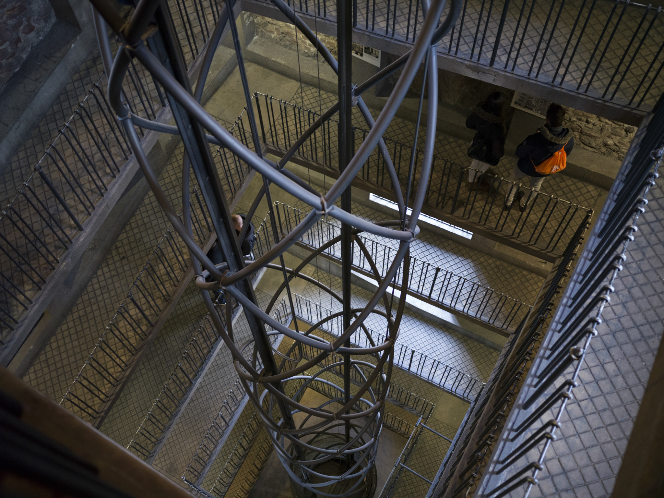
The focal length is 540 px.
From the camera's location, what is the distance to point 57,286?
439 centimetres

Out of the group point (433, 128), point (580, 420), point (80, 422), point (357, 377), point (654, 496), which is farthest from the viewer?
point (357, 377)

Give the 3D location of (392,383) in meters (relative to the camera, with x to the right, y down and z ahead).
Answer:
(0.86, 1.92, 7.79)

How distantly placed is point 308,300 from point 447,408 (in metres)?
2.65

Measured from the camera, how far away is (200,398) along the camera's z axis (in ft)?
23.1

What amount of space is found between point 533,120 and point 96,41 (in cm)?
456

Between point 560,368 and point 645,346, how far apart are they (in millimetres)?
641

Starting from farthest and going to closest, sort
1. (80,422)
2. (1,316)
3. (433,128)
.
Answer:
1. (1,316)
2. (433,128)
3. (80,422)

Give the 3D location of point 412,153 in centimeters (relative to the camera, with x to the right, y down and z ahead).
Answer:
(28, -33, 188)

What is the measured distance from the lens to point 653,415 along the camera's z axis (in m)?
0.42

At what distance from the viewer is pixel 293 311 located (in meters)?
3.19

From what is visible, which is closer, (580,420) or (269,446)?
(580,420)

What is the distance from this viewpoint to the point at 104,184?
15.0 ft

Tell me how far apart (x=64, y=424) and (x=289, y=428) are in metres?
4.10

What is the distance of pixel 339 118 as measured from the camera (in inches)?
77.0

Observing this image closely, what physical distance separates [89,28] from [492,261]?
5.17 m

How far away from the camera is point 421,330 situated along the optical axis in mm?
7840

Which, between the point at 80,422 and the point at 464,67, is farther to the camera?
the point at 464,67

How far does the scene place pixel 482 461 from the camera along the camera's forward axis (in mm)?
2850

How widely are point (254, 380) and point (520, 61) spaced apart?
3.35 m

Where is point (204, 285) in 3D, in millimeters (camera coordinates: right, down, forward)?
(-503, 145, 2141)

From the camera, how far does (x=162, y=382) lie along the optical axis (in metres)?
6.29
